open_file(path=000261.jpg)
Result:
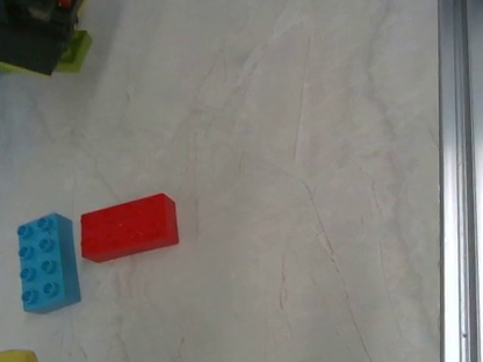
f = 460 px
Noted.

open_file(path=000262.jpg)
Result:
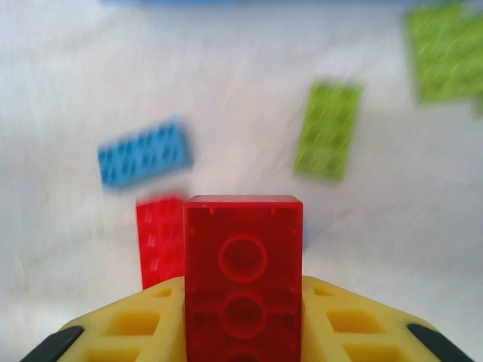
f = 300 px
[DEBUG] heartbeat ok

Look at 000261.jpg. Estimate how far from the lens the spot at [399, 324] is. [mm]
253
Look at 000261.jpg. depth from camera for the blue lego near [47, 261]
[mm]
311
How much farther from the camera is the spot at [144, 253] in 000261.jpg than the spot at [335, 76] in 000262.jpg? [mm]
112
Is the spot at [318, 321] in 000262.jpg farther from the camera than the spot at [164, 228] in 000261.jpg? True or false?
False.
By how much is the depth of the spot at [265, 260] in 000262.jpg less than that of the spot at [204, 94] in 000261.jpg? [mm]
281
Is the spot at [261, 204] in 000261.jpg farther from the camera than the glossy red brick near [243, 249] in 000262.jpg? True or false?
True.
